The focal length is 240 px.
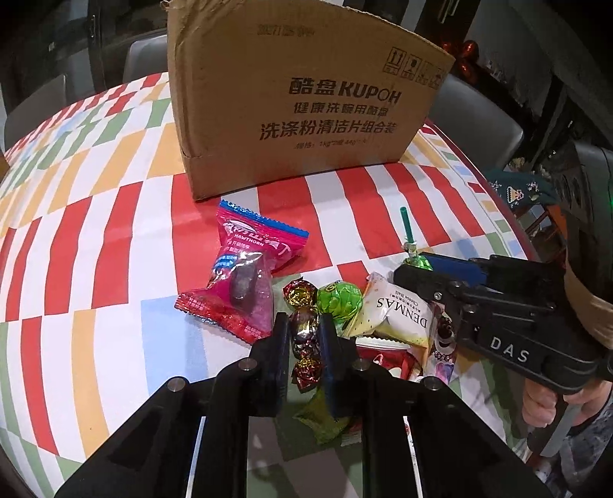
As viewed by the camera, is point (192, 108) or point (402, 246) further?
point (402, 246)

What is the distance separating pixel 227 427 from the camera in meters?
0.046

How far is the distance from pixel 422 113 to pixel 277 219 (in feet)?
0.595

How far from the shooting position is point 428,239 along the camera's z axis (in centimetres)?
19.5

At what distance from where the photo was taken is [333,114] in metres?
0.149

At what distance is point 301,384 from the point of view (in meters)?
0.106

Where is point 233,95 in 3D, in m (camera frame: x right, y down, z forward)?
(-0.040, -0.093, 0.105)

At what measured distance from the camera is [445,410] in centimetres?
4.9

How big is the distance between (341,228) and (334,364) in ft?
0.404

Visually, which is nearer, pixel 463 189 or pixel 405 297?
pixel 405 297

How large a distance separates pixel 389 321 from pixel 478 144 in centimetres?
74.1

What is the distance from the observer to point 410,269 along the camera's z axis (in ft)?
0.459

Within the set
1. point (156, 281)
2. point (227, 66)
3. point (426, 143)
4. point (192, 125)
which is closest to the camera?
point (227, 66)

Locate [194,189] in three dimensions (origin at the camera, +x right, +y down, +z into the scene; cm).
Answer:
(-8.0, -5.2, 15.4)

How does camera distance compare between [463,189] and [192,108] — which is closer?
[192,108]

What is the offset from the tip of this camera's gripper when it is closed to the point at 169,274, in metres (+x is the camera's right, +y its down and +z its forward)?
(-0.087, -0.026, 0.005)

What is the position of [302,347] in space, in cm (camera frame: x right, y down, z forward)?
(-0.1, 4.4, 11.4)

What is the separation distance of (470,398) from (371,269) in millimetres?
135

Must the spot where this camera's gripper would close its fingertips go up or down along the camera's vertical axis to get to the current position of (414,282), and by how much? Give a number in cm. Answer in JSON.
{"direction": "up", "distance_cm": 2.1}

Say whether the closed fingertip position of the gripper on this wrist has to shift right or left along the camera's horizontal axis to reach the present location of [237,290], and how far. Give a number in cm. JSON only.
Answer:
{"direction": "left", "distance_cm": 3.3}

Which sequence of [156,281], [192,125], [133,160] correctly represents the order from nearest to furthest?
[192,125] < [156,281] < [133,160]

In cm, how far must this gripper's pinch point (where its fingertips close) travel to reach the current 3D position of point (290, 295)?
1.7

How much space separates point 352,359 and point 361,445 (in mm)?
78

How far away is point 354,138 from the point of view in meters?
0.182

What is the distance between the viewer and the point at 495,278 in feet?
0.419

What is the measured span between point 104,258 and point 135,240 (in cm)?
3.0

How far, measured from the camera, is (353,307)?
126mm
